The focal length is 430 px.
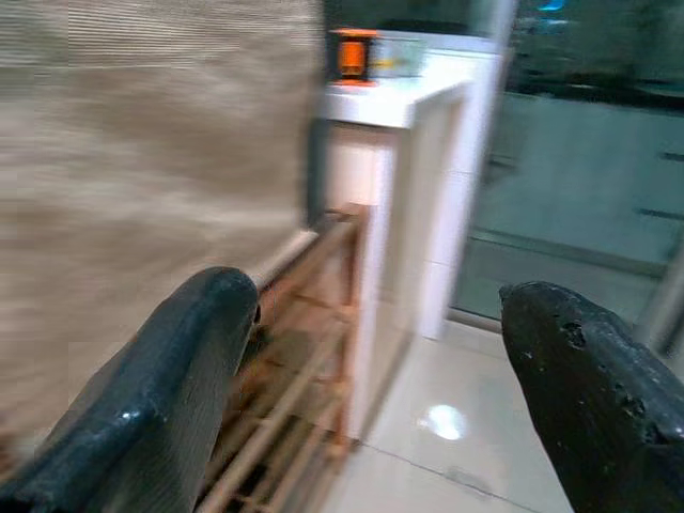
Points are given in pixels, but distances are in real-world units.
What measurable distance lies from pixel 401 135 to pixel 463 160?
0.457 meters

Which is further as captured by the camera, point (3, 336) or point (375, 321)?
point (375, 321)

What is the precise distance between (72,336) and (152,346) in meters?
0.221

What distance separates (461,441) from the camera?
977 mm

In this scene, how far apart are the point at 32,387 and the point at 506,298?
25.2cm

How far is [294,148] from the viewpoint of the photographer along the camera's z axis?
1.434 ft

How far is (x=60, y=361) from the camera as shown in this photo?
0.791 ft

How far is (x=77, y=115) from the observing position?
0.223 metres

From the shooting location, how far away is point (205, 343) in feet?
0.236

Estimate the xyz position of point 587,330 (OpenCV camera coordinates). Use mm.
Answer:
(41, 13, 71)

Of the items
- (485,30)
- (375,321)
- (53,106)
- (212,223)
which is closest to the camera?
(53,106)

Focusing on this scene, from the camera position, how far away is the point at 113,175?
24.8cm

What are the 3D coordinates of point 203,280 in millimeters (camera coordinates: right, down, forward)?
(-28, 6, 87)

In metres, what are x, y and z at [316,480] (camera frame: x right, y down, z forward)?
(-0.049, 0.455, 0.850)

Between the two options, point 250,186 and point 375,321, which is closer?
point 250,186

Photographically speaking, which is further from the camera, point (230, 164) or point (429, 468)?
point (429, 468)

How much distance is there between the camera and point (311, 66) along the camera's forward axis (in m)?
0.422

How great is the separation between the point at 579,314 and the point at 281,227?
1.269 feet

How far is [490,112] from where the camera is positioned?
3.382ft

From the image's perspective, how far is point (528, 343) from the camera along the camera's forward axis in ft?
0.285

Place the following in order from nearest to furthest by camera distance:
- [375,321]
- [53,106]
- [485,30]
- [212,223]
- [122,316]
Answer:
[53,106]
[122,316]
[212,223]
[375,321]
[485,30]

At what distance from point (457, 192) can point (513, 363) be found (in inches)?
40.62

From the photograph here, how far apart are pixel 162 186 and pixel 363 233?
0.442 meters
